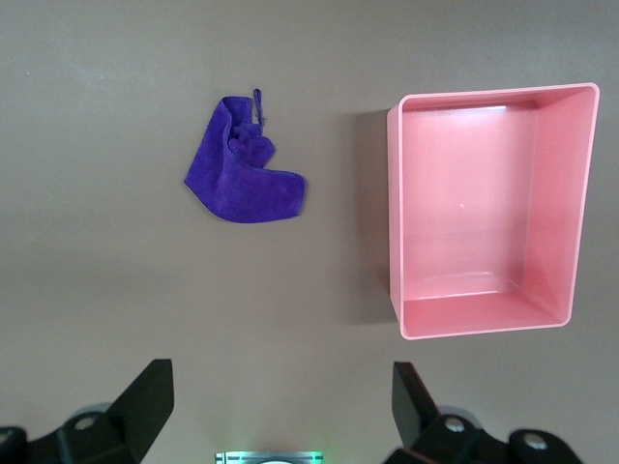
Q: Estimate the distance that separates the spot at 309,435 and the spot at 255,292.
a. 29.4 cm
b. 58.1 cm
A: a
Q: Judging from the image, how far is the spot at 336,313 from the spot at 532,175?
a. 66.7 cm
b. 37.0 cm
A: b
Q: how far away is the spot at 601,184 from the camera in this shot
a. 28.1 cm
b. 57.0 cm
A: b
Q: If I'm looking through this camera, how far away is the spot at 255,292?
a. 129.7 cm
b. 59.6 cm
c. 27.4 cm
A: b
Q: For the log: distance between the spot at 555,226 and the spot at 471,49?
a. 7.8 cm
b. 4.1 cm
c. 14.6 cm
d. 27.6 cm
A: d
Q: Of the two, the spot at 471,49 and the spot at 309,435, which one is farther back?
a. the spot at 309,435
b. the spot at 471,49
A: a
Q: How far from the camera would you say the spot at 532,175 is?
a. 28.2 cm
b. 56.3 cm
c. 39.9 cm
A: b
